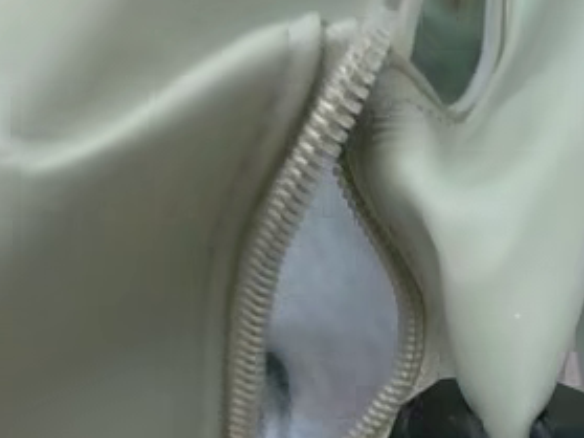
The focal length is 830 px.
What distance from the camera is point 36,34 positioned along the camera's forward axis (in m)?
0.092

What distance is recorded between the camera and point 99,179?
9.0 centimetres

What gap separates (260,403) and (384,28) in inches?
1.95

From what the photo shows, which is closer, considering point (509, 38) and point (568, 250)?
point (568, 250)

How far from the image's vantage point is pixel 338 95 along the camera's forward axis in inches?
3.86

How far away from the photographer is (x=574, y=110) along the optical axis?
0.329 ft

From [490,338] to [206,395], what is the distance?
0.041 meters

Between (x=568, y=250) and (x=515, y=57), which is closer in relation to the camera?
(x=568, y=250)

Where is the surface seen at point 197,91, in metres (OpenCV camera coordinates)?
(-0.010, -0.013, 0.092)

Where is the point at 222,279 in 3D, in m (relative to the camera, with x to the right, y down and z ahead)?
(-0.008, 0.007, 0.102)

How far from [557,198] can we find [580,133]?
0.011 m

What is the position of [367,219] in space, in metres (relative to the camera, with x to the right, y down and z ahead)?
(0.010, 0.000, 0.109)

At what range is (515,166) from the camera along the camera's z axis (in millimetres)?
96

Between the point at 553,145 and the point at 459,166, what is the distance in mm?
11

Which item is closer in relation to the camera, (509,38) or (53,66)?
(53,66)

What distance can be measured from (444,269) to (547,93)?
3.0 centimetres

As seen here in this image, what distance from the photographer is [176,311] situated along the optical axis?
0.335 feet

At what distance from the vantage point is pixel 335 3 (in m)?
0.107

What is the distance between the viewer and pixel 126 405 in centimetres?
10.6

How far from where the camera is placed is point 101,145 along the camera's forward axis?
0.293 feet
